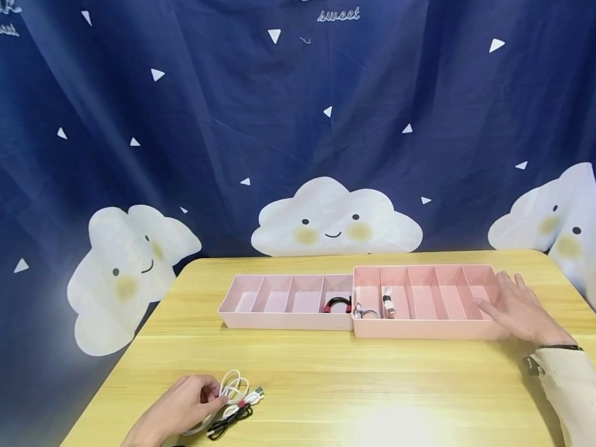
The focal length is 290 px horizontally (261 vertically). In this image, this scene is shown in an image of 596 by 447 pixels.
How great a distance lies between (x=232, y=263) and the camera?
2.833ft

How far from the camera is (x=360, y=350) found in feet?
1.881

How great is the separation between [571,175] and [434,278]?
1.336ft

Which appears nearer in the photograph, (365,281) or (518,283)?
(518,283)

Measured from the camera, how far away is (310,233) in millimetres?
785

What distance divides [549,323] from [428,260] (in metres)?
0.349

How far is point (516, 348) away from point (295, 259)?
55.8 cm

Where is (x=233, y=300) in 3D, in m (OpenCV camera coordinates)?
(-0.152, 0.208, 0.736)

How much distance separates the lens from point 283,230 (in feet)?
2.589

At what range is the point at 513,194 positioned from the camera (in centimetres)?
62.5

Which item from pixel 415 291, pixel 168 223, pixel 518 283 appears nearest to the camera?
pixel 518 283

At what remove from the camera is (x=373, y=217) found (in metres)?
0.737

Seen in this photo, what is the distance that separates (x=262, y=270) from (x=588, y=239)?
74.7cm

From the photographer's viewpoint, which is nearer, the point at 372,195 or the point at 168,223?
the point at 372,195

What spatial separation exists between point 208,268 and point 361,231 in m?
0.442

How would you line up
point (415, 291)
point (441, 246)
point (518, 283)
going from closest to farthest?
1. point (518, 283)
2. point (415, 291)
3. point (441, 246)

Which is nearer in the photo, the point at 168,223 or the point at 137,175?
the point at 137,175

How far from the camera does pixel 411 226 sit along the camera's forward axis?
73.0 cm

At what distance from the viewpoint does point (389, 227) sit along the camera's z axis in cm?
74.6

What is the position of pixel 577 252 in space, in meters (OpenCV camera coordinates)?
(0.625, 0.073, 0.575)

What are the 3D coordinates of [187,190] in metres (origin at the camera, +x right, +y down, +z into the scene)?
(-0.274, -0.091, 0.778)

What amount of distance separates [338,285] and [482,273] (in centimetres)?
33.4

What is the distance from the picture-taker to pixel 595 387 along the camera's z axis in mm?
349
